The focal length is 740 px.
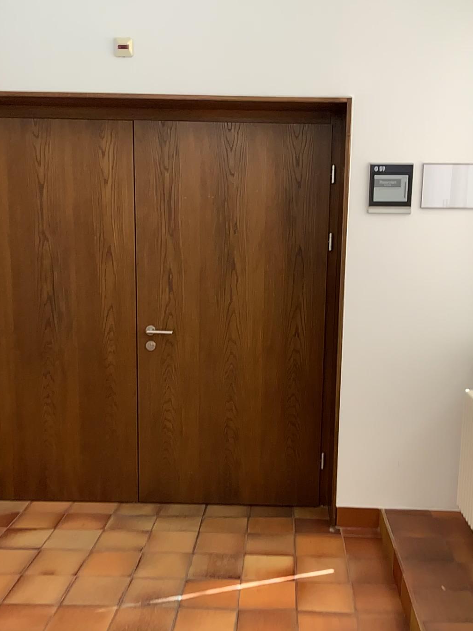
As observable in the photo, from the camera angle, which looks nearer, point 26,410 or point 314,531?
point 314,531

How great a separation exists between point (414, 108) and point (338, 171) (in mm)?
531

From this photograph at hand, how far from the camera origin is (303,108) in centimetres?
384

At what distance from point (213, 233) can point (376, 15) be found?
1340 millimetres

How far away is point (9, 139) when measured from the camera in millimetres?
4023

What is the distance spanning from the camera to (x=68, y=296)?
13.5ft

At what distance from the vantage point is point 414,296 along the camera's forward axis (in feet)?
12.2

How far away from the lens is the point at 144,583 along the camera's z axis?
3222mm

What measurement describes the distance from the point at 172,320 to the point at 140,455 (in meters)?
0.80

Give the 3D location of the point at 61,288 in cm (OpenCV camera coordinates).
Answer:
(-96, -14, 410)

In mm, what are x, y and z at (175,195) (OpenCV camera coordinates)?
(-324, -639, 3992)

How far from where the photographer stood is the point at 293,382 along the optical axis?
13.4ft

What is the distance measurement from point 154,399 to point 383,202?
1.65 meters

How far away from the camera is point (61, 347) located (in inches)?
163

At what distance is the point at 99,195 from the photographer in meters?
4.02

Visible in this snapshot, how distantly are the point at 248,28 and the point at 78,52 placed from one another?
832 millimetres

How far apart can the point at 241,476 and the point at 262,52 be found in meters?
2.25

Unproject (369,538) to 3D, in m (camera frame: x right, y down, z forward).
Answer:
(0.68, 1.14, 3.69)

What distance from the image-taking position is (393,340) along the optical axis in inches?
148
